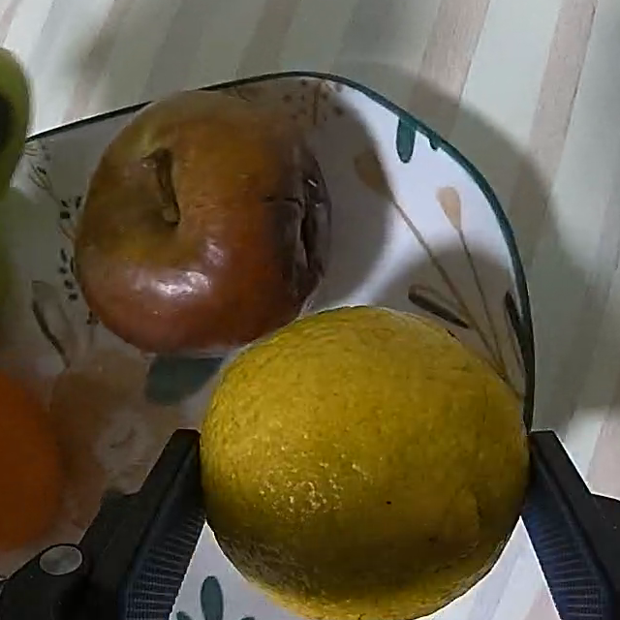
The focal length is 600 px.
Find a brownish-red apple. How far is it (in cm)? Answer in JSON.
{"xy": [201, 220], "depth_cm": 12.1}
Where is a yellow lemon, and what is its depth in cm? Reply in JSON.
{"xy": [364, 465], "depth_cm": 8.5}
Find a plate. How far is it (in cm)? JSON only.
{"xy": [468, 170], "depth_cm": 14.0}
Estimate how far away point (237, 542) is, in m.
0.092
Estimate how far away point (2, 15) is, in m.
0.247
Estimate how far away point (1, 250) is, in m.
0.195
